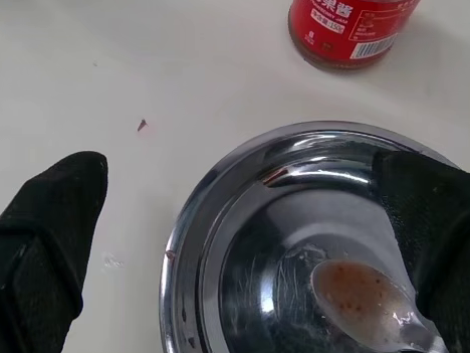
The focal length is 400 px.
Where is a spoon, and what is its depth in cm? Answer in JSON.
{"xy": [365, 297], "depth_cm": 16.0}
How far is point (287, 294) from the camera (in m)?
0.164
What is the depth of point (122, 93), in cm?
20.7
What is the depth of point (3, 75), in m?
0.207
